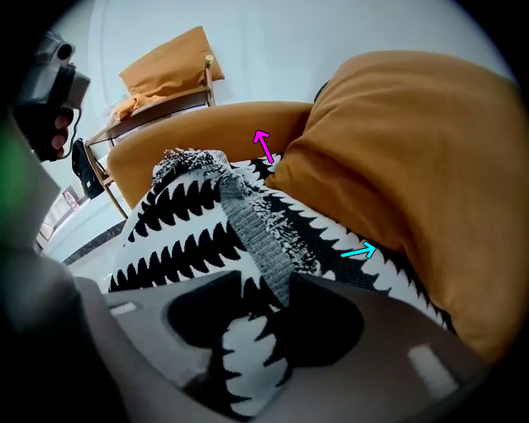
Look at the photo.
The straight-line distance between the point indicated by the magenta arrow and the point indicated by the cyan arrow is 0.293 metres.
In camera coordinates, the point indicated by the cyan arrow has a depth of 0.099 metres.
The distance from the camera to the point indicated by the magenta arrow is 0.256 metres.
